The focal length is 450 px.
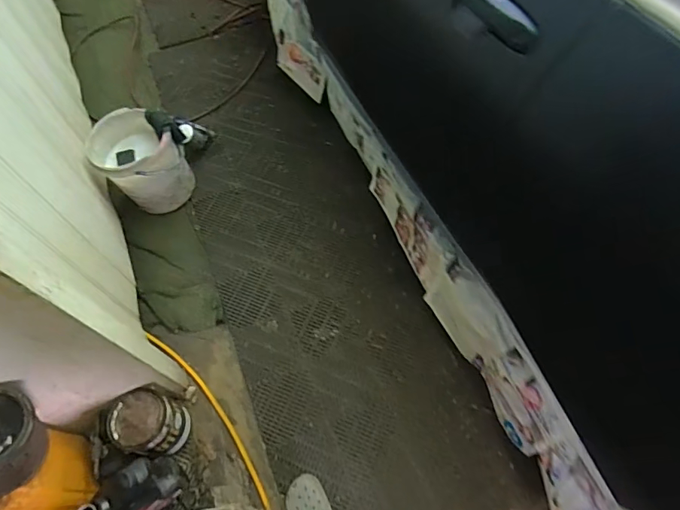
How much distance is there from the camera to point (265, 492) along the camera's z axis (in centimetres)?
132.1

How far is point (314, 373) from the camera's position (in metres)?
1.459

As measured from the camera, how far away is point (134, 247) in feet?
5.588

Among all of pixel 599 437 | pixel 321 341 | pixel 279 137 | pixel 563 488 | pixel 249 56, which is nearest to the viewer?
pixel 599 437

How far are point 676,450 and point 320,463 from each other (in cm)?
90.4

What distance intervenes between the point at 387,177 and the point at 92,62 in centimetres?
159.2

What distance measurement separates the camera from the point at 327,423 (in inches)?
54.31

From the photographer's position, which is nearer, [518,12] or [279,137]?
[518,12]

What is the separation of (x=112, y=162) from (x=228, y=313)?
2.359 feet

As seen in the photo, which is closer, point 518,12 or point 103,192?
point 518,12

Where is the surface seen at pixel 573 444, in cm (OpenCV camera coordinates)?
(52.7, 42.9, 101.0)

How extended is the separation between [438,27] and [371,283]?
897mm

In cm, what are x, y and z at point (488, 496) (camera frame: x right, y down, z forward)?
(42.2, 68.5, 127.2)

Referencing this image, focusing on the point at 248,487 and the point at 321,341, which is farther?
the point at 321,341

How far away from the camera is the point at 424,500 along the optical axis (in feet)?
4.212

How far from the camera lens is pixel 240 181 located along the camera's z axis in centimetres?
184.8

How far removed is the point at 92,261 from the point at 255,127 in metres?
0.936

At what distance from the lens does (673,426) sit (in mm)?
744

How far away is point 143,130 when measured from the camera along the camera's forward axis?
1672 millimetres

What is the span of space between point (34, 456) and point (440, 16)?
125.5cm

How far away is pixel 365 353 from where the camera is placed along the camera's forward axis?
149.0 centimetres

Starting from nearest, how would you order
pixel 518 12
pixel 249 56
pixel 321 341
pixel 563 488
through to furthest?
pixel 518 12
pixel 563 488
pixel 321 341
pixel 249 56

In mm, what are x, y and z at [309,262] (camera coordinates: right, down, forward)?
(-113, 29, 1660)
